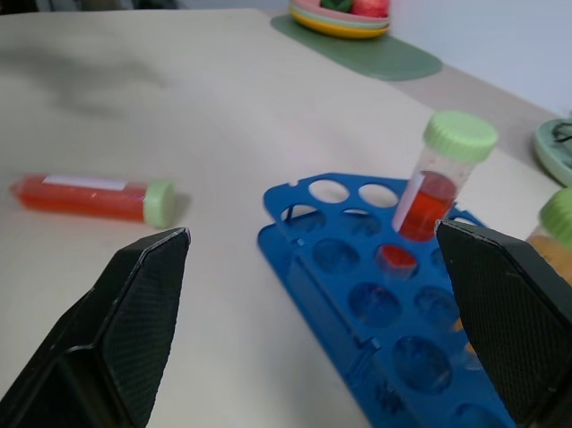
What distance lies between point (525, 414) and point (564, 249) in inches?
4.19

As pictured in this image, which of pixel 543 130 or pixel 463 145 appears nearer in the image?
pixel 463 145

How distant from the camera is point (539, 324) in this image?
0.063m

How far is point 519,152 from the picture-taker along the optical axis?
419mm

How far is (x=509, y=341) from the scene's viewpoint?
2.77 inches

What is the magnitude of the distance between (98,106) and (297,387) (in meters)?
0.342

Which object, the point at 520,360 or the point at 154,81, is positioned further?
the point at 154,81

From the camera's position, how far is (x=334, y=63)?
55.4 cm

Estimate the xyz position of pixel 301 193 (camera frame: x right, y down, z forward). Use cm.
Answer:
(1.1, -1.4, 24.2)

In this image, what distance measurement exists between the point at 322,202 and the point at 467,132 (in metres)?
0.097

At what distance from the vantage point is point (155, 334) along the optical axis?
0.075m

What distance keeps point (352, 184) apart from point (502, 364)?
0.191 m

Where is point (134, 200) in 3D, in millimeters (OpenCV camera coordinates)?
(-104, -10, 239)

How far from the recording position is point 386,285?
7.55 inches

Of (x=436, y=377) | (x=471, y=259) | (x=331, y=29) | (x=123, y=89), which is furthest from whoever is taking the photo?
(x=331, y=29)

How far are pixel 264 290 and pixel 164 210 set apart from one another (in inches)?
3.53

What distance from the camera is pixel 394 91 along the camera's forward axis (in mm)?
501

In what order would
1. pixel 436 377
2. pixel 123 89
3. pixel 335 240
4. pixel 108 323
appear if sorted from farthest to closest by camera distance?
pixel 123 89 → pixel 335 240 → pixel 436 377 → pixel 108 323

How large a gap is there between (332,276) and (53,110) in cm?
33.5

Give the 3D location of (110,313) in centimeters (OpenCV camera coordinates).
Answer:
(-3.0, 1.7, 6.0)

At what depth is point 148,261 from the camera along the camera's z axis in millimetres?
74

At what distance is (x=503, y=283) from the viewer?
0.236 feet

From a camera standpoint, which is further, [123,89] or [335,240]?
[123,89]
